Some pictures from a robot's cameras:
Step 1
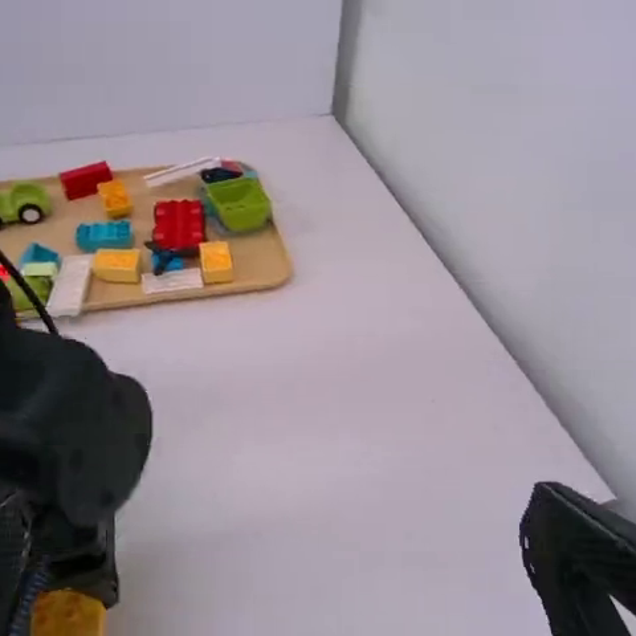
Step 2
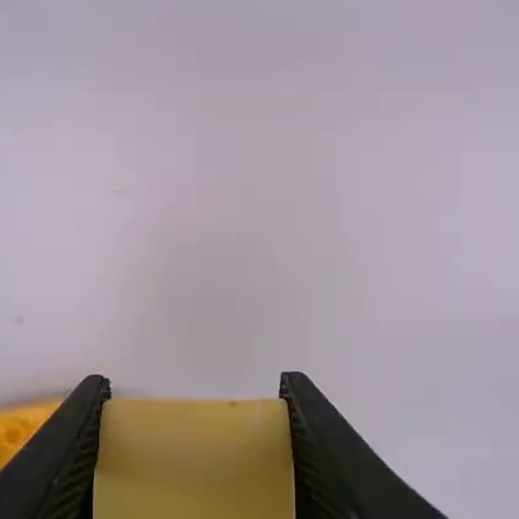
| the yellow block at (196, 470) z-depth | 76 mm. |
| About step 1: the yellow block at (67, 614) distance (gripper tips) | 282 mm. |
